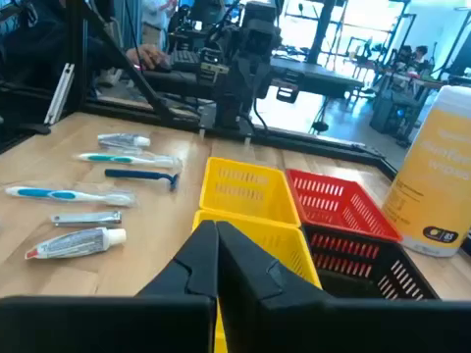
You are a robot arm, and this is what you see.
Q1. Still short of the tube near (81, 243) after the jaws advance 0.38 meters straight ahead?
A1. no

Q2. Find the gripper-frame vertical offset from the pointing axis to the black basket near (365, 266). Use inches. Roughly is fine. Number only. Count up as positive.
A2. -6

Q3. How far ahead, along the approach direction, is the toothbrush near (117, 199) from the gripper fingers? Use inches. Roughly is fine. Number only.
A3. 11

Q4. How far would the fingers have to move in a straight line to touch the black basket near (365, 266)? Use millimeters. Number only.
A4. 317

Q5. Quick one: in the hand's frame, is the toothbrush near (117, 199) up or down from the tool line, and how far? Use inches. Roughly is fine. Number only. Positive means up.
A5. -5

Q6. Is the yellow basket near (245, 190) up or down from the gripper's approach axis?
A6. down

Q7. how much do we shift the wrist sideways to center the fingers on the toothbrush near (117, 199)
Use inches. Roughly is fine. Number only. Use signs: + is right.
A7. -4

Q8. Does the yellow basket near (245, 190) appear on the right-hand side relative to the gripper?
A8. yes

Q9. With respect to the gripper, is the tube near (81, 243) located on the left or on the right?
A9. left

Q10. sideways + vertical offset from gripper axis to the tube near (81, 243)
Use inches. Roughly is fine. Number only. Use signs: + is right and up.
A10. -5, -5

